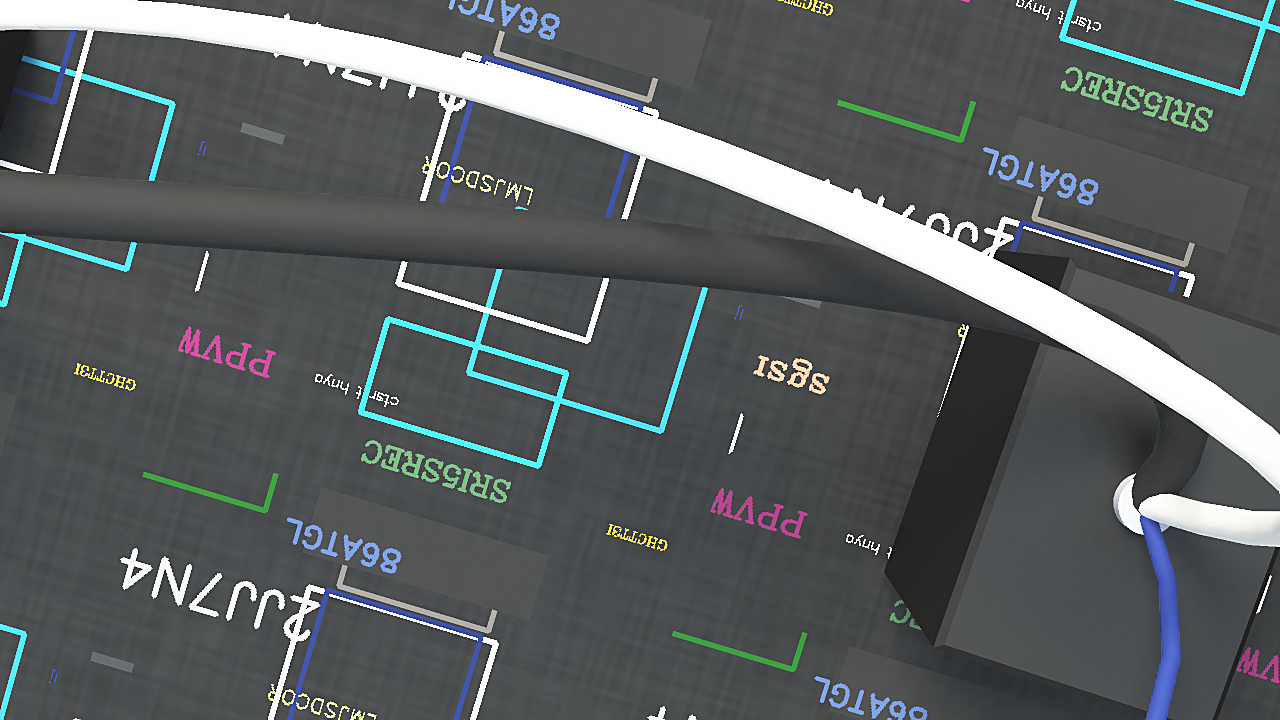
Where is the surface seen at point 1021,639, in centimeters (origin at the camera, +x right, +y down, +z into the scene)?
(9.9, 7.2, 46.0)

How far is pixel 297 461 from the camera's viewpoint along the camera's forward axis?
0.560 meters

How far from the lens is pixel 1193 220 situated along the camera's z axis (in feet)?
1.812

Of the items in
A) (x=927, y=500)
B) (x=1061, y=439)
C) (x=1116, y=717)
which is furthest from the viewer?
(x=1116, y=717)

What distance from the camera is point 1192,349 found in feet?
1.489

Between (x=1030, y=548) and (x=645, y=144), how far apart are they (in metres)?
0.186

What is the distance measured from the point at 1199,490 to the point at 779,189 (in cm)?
19.3

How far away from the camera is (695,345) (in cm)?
55.6

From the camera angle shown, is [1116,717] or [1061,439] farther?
[1116,717]

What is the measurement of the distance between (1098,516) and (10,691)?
342 millimetres

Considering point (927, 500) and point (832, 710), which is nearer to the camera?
point (927, 500)

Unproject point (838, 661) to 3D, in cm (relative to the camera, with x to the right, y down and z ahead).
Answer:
(6.3, 9.6, 56.4)

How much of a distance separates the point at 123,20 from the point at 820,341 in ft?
0.794

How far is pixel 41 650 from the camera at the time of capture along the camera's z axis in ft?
1.854

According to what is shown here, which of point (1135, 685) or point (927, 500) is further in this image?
point (927, 500)

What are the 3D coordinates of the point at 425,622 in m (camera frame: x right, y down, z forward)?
(-0.068, 0.083, 0.564)

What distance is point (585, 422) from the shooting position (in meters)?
0.558

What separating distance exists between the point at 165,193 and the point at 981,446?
0.247 m

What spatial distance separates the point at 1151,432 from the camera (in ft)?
1.495

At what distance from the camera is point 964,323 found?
0.365m

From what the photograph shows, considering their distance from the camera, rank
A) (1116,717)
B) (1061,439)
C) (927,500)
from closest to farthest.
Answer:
(1061,439) → (927,500) → (1116,717)

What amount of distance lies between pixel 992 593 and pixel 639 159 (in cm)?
17.8

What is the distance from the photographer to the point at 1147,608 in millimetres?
460
